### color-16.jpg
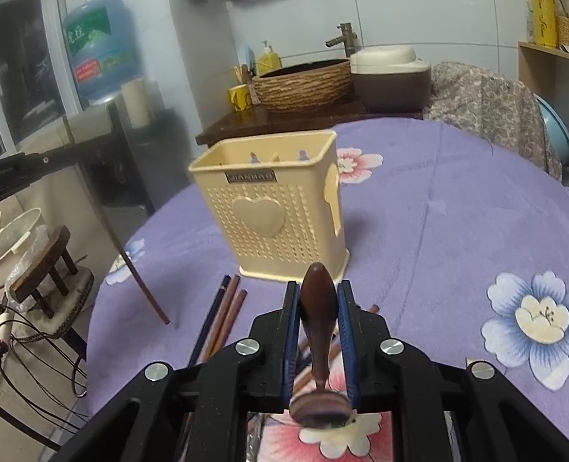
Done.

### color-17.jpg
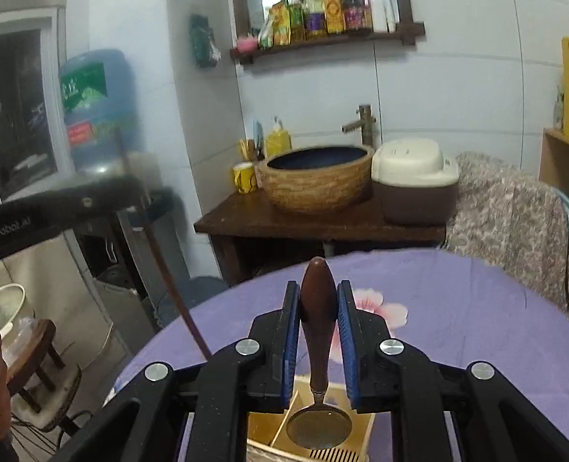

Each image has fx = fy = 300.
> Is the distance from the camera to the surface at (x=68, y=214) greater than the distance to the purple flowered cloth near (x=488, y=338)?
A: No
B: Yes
A
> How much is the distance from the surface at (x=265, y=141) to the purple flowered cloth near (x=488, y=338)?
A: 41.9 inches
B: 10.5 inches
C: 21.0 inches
A
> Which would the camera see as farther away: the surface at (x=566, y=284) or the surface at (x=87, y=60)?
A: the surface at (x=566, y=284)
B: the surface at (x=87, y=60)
B
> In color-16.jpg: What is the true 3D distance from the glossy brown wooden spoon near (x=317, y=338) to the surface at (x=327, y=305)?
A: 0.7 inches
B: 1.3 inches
A
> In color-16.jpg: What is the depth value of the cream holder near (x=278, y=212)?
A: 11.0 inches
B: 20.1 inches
A
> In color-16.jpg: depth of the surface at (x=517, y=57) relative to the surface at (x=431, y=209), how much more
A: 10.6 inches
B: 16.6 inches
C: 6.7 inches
B
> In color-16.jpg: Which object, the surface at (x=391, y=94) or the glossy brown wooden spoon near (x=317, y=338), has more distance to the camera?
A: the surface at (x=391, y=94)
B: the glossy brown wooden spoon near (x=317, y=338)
A
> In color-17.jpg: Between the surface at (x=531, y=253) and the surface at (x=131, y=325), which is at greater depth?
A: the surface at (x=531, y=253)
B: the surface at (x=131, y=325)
B
